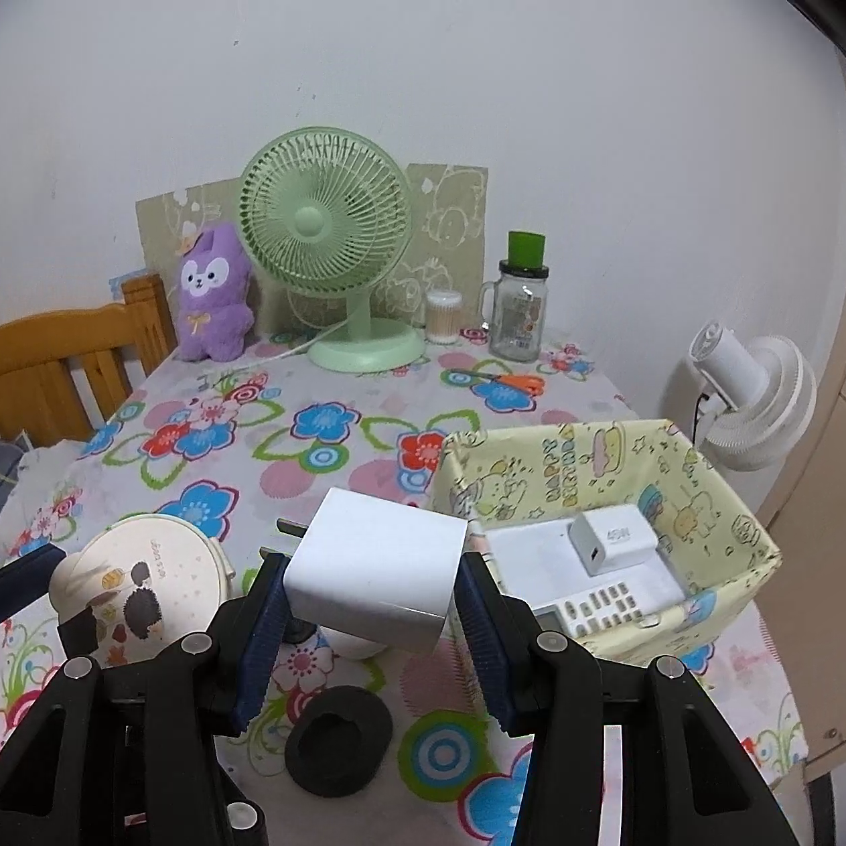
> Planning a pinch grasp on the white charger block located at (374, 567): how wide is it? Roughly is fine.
44 millimeters
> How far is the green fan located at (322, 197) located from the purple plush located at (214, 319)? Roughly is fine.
278 millimeters
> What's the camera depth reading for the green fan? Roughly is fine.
373 millimeters
